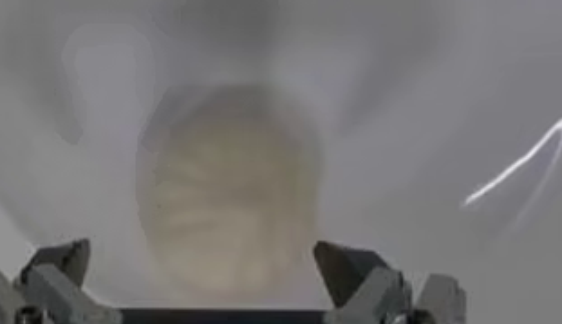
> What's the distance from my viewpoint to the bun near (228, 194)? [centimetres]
Somewhere near 29.8 centimetres.
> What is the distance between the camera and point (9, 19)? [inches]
It's about 10.2 inches away.
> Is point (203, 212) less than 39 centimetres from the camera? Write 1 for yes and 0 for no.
1
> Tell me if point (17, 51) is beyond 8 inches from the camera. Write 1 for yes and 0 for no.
1
